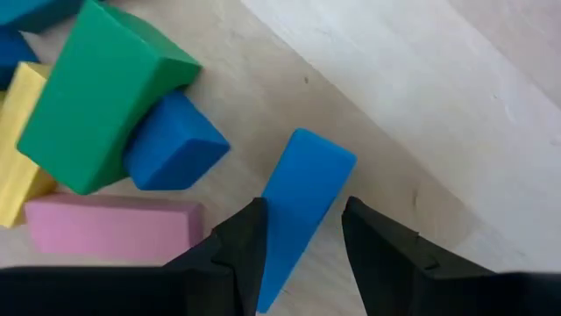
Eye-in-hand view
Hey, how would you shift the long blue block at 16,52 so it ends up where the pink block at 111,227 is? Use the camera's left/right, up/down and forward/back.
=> 3.6 centimetres right, then 7.1 centimetres down, then 0.4 centimetres forward.
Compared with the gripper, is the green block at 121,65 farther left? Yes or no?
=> Yes.
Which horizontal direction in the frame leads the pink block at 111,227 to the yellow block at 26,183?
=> Left.
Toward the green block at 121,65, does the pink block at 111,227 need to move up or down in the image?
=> Up.
